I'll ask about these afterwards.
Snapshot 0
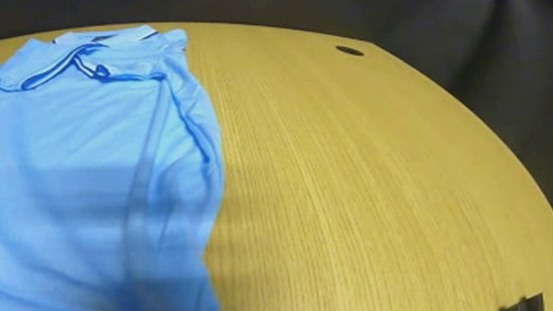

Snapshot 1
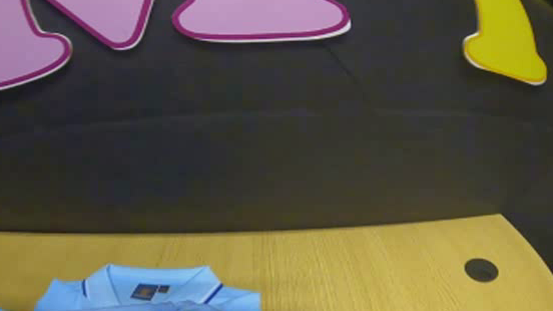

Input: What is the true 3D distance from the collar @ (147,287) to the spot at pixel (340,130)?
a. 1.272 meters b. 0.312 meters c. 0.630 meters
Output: b. 0.312 meters
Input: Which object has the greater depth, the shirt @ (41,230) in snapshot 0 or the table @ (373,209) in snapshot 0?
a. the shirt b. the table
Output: b. the table
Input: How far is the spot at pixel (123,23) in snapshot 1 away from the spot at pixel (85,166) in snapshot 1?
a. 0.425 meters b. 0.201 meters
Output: b. 0.201 meters
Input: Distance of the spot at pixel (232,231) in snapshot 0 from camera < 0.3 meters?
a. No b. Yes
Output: b. Yes
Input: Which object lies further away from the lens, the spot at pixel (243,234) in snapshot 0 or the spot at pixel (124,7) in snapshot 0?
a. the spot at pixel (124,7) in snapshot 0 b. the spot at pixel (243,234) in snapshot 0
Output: a. the spot at pixel (124,7) in snapshot 0
